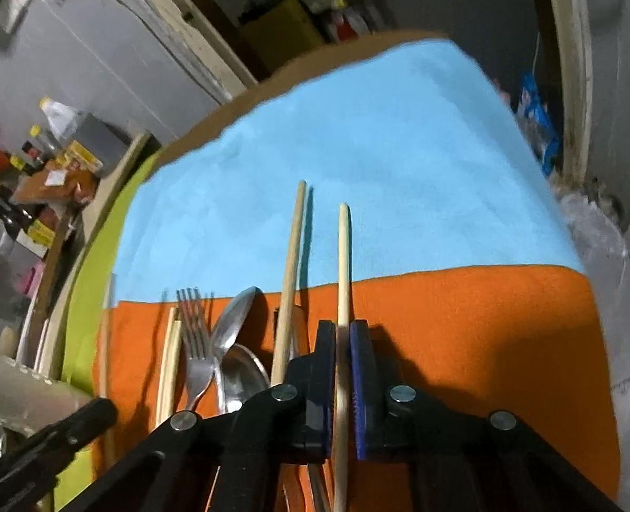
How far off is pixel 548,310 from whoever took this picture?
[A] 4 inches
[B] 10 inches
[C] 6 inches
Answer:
[A]
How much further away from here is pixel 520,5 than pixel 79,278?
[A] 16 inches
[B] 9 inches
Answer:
[B]
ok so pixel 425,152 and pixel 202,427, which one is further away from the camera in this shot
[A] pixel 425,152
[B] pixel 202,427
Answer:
[A]
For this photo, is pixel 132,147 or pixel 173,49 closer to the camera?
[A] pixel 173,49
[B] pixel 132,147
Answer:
[A]
